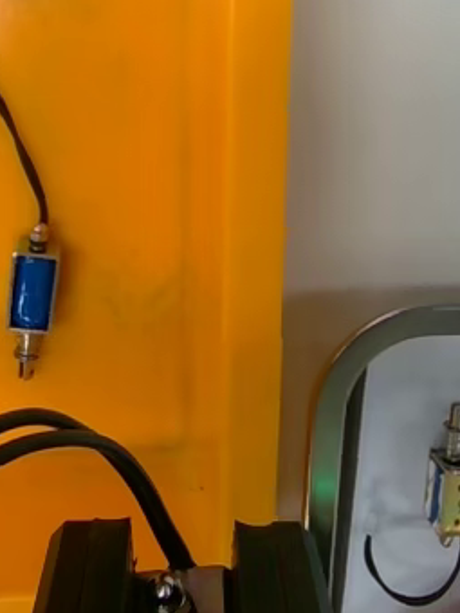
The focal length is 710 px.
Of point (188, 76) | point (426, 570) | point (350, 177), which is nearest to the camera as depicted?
point (188, 76)

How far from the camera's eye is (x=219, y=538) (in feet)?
0.706

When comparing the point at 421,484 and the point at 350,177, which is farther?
the point at 421,484

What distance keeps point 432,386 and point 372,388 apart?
0.024 m

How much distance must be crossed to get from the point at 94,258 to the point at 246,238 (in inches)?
3.22

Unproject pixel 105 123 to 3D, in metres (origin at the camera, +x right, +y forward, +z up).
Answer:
(-0.041, 0.227, 0.060)

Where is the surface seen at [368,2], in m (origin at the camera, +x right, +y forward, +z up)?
(0.046, 0.226, 0.100)

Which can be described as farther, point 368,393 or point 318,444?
point 368,393

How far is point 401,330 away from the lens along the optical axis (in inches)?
9.44

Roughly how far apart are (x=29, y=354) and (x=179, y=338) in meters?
0.053

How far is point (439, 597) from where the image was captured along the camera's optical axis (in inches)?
11.46

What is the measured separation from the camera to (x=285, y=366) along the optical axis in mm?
271

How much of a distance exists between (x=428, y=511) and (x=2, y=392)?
174 millimetres

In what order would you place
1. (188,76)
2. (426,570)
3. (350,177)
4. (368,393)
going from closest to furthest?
(188,76) → (350,177) → (368,393) → (426,570)

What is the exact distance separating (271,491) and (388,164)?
0.384 feet

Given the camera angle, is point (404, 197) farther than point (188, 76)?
Yes

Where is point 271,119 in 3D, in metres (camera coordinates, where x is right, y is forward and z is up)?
(0.010, 0.169, 0.045)

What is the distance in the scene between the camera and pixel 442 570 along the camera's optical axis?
1.041 feet

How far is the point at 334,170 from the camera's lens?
0.807ft

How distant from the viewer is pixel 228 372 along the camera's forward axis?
194mm

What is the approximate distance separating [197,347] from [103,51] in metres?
0.102

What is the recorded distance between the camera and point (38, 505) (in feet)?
0.813

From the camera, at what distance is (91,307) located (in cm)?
25.1
